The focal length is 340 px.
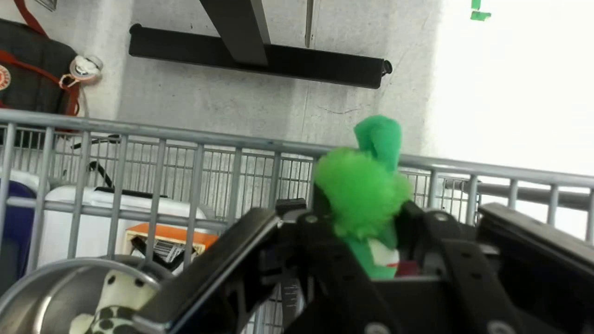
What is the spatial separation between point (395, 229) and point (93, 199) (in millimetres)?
609

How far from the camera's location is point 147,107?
87.8 centimetres

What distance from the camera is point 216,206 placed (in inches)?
32.95

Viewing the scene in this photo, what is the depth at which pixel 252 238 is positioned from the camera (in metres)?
0.114

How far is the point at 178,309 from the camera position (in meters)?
0.083

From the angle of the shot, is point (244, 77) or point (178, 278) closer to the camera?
point (178, 278)

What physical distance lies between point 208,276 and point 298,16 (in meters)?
0.872

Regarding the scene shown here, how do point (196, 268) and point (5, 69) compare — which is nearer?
point (196, 268)

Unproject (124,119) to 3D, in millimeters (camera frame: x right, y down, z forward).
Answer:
(-451, -127, 881)

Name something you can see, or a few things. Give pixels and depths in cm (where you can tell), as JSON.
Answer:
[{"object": "round shiny metal bowl", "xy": [60, 283]}, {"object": "grey wire shelf", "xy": [209, 138]}, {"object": "grey floor", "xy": [223, 97], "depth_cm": 87.1}, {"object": "straight black bar", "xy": [315, 67], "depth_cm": 82.8}, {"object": "orange-edged box", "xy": [202, 237]}]

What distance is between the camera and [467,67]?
2.804 feet

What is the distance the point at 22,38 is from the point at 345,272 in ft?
3.469

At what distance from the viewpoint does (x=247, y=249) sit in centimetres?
11.1

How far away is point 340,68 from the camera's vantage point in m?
0.828

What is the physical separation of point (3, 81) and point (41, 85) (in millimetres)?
79

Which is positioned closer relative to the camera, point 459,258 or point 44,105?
point 459,258

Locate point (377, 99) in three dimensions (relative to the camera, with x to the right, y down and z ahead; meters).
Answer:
(0.198, -0.174, 0.861)

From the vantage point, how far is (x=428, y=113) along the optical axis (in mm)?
857
